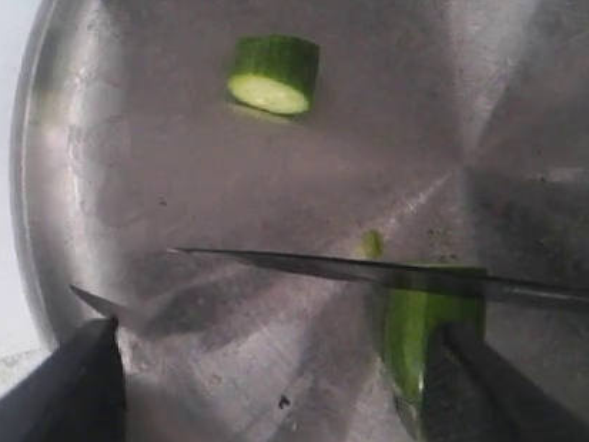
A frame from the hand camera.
> What does the cut slice measure across?
Maybe 0.021 meters.
